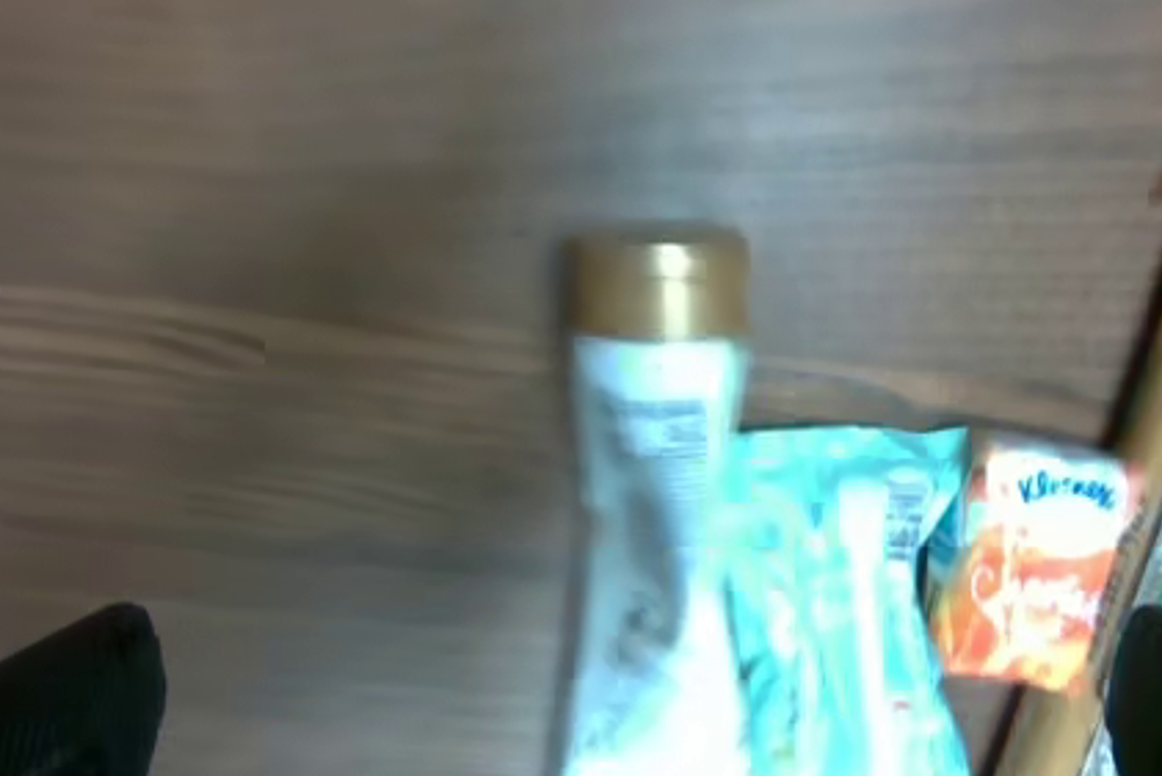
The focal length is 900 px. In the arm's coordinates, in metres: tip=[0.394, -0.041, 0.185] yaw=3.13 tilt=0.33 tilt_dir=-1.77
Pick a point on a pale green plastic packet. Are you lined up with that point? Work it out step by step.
Pale green plastic packet: pixel (848, 490)
Going straight down, the gripper lands at: (582, 396)
Offset right in the picture: about 0.080 m
Offset up in the picture: about -0.032 m
Picture right, in the arm's axes = (cos(yaw), sin(yaw)) = (cos(3.13), sin(3.13)) = (-1.000, 0.012)
Picture up, in the arm's axes = (-sin(yaw), cos(yaw)) = (-0.012, -1.000)
Move = offset right * picture right + offset up * picture up = 0.080 * (-1.000, 0.012) + (-0.032) * (-0.012, -1.000) = (-0.080, 0.033) m
Target = tip + move = (0.394, -0.041) + (-0.080, 0.033) = (0.314, -0.008) m
Distance to move = sqrt((-0.080)^2 + 0.033^2) = 0.087 m
Lined up (within 0.02 m)? 0.087 >= 0.02, so no
